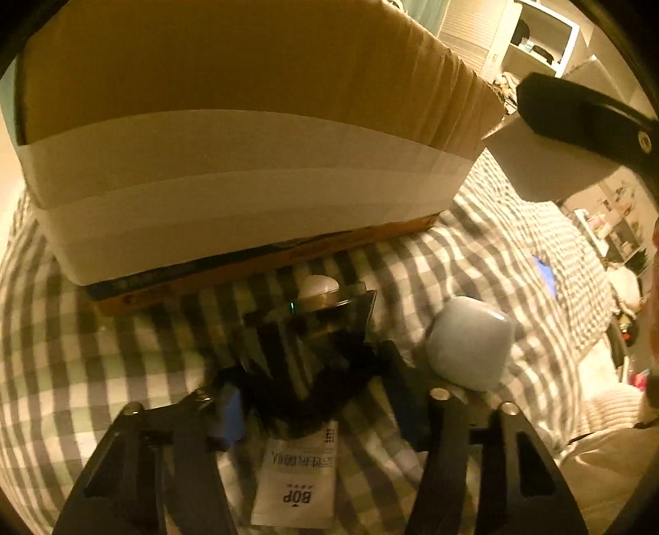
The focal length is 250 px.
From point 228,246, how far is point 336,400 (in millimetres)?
73

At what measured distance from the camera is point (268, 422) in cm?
9.1

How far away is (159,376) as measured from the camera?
0.080 metres

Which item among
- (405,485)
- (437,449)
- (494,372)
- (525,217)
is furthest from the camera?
(525,217)

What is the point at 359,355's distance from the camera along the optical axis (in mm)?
101

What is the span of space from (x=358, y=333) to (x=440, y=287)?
7.2 cm

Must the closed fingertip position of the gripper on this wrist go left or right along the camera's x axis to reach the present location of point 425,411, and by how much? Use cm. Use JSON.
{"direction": "right", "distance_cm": 3.6}

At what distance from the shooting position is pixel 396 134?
0.071 metres

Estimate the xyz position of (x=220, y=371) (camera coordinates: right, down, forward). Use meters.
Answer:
(-0.041, 0.037, 0.094)

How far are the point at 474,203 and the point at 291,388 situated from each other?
7.76 inches

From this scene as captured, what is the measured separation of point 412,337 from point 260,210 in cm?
10.2

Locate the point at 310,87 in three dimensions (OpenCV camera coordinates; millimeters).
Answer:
(-2, -45, 46)

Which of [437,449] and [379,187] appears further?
[379,187]

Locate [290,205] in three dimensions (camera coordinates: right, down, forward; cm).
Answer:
(-0.9, -2.3, 7.5)

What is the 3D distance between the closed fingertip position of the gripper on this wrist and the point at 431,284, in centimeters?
7.3

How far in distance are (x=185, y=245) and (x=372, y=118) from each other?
6.6cm

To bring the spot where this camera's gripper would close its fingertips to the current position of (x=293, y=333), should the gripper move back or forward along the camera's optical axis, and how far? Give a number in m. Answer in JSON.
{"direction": "back", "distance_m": 0.043}

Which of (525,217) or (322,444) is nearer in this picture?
(322,444)

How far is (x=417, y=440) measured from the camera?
66 millimetres

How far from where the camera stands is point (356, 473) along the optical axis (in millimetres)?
87

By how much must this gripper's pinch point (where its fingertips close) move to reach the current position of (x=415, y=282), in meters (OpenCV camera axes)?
(0.054, -0.034, 0.004)

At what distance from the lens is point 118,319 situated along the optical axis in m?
0.076

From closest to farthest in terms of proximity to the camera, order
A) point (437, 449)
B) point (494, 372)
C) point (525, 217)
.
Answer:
point (437, 449) < point (494, 372) < point (525, 217)

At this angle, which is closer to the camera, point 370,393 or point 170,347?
point 170,347

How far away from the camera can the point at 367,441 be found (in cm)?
9.6

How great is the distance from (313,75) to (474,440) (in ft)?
0.381

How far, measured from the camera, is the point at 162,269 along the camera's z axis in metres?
0.071
